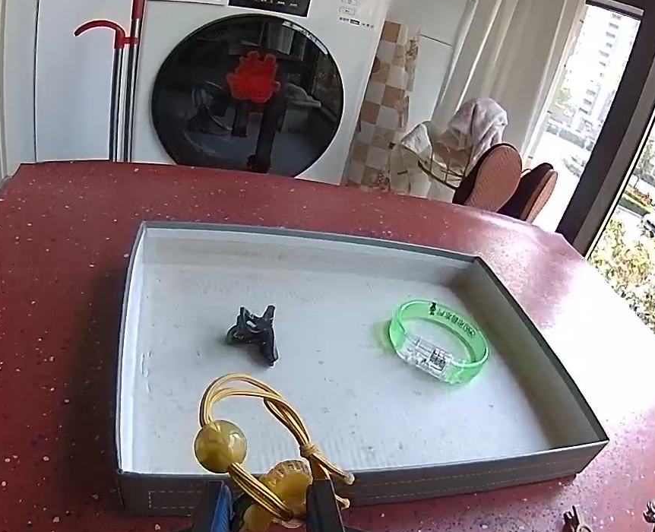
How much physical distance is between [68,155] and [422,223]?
1000 mm

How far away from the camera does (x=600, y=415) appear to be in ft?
1.095

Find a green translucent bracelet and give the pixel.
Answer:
(438, 344)

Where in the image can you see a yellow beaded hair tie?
[255,454]

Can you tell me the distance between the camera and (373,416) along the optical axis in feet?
0.856

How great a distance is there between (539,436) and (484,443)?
0.053 metres

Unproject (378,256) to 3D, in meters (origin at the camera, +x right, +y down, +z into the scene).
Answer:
(0.042, -0.009, 0.390)

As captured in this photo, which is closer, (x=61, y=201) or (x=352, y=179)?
(x=61, y=201)

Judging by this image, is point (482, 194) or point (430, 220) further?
point (482, 194)

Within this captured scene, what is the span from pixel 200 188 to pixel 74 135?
84.9cm

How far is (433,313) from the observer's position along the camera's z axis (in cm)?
35.8

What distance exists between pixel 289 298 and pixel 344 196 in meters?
0.242

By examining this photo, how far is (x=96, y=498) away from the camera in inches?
6.92

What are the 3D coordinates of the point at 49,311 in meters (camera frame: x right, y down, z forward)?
(-0.184, 0.023, 0.273)

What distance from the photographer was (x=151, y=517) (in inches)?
6.92

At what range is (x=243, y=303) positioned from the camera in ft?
1.044

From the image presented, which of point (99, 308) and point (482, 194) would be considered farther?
point (482, 194)

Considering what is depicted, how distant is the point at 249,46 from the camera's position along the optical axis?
1084mm

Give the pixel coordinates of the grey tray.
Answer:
[362, 485]

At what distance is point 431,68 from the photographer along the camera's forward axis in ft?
4.528
